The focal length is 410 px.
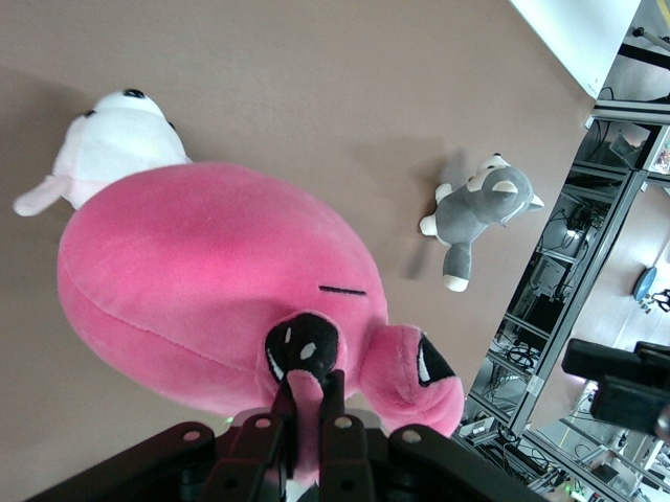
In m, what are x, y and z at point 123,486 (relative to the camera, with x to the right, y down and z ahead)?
(-0.049, 0.052, 0.091)

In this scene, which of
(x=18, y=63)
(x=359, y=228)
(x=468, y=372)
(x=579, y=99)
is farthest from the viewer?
(x=468, y=372)

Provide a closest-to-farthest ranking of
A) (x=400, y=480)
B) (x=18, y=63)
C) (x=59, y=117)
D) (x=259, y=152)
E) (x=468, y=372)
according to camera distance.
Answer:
(x=400, y=480) < (x=18, y=63) < (x=59, y=117) < (x=259, y=152) < (x=468, y=372)

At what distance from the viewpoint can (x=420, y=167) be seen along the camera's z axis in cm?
72.7

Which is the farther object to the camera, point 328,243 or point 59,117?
point 59,117

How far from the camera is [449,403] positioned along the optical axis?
16.7cm

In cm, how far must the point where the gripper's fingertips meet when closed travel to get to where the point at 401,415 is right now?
3.8

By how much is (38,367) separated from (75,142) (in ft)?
1.04

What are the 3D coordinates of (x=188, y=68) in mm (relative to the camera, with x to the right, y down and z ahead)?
(-170, -213, 458)

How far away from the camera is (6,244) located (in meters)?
0.42

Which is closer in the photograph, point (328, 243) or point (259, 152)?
point (328, 243)

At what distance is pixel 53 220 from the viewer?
433 millimetres

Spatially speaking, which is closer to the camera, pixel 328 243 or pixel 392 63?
pixel 328 243

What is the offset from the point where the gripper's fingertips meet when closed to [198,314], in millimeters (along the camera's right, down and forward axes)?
(-47, -38, 2)

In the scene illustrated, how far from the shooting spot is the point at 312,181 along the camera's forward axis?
608mm

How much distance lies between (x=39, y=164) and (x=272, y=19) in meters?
0.31

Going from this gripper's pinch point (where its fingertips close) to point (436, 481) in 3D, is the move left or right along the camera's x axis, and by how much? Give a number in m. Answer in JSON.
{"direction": "right", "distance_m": 0.034}

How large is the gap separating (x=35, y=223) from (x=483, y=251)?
828mm

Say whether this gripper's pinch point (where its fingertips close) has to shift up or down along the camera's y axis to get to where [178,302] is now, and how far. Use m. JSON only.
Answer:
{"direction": "up", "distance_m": 0.043}

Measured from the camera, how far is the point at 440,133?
72.6 cm

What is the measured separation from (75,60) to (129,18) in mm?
68

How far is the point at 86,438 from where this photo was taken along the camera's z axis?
0.54 m

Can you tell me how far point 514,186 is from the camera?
0.67 m

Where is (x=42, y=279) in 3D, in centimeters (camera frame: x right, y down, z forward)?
(-32.9, 2.7, 44.7)

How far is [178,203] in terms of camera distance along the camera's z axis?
181mm

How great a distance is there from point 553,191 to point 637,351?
0.81 meters

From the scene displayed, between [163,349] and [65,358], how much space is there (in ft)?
1.41
